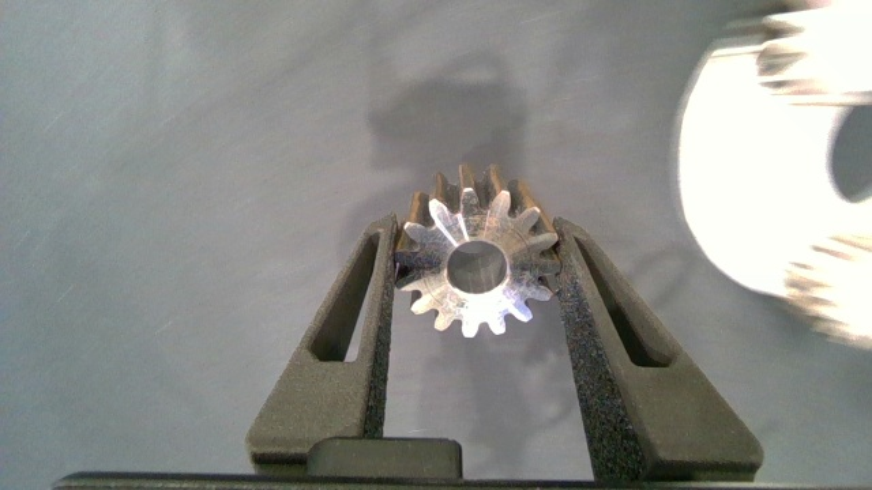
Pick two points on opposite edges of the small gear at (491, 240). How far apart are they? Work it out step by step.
Real span ≈ 3.7 cm
Edges: (416, 292), (538, 209)
Span in pixels = √((538 − 416)² + (292 − 209)²) = 148 px
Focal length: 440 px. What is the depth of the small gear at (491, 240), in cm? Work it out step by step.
Distance from the camera = focal length × real span / span in pixels = 440 × 3.7 / 148 = 11.0 cm
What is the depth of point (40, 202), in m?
0.185
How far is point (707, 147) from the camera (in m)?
0.173
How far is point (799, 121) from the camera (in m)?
0.173
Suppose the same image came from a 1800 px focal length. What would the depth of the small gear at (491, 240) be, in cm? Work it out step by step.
Distance from the camera = focal length × real span / span in pixels = 1800 × 3.7 / 148 = 45.0 cm
